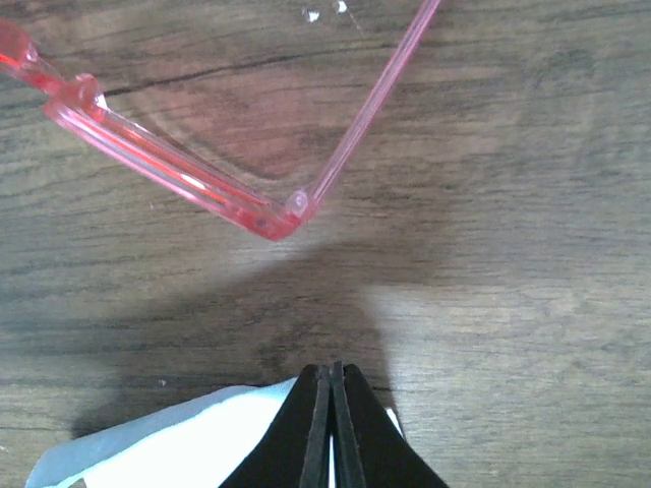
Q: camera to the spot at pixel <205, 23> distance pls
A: Roughly 11.1 cm.
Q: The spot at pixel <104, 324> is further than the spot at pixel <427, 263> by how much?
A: Roughly 2.7 cm.
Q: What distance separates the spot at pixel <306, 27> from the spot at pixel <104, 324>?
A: Roughly 12.3 cm.
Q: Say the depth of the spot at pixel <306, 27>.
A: Roughly 10.7 cm.
